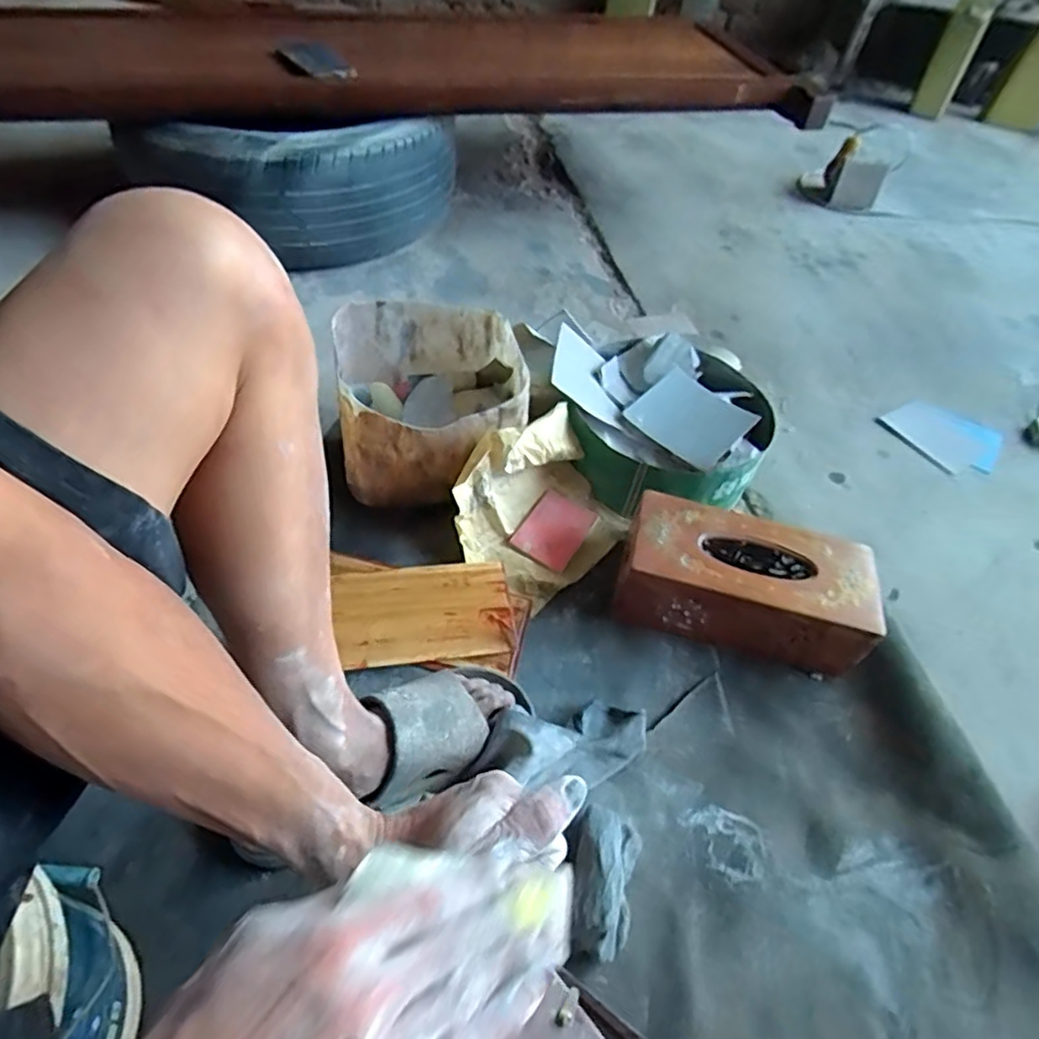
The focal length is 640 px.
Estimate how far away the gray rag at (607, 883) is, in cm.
55.1
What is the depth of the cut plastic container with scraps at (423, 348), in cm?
79.3
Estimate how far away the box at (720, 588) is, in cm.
72.5
